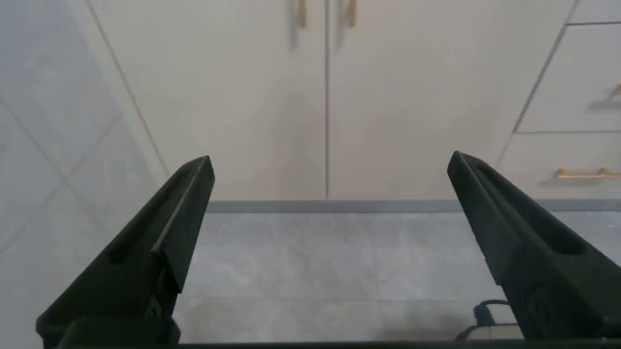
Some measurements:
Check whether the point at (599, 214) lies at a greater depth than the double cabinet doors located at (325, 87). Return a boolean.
True
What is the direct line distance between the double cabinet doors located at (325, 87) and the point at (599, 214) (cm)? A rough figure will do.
88 cm
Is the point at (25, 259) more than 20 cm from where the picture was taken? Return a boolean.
True
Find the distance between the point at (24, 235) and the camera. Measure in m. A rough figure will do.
0.46 m
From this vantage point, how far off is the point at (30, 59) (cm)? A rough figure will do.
46 cm
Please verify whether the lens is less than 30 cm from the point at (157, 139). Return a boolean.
False
